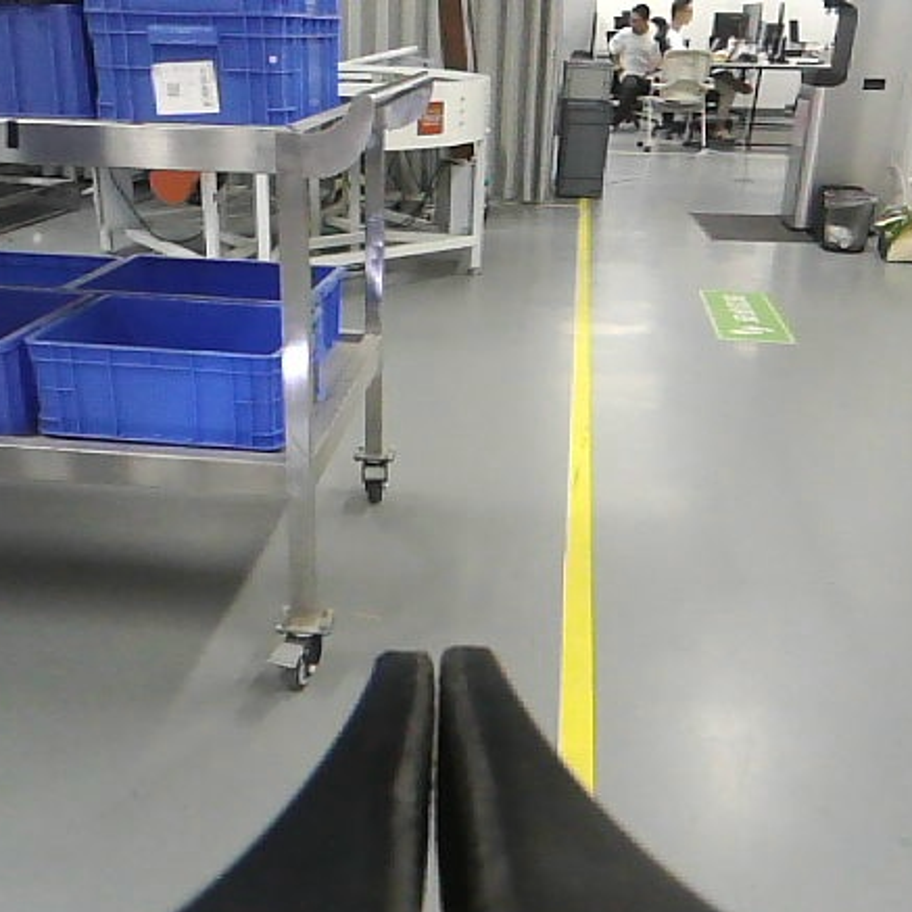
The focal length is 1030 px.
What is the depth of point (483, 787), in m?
0.086
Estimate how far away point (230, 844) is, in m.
1.402
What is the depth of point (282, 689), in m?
1.732
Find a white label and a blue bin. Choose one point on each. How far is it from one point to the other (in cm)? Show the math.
White label: pixel (186, 84), depth ≈ 158.8 cm
Blue bin: pixel (130, 366), depth ≈ 166.2 cm
Offset across the image ≈ 43.7 cm
Depth offset = 166.2 - 158.8 = 7.4 cm
Straight-line distance = sqrt(offset across the image^2 + depth offset^2) = sqrt(43.7^2 + 7.4^2) = 44.3 cm
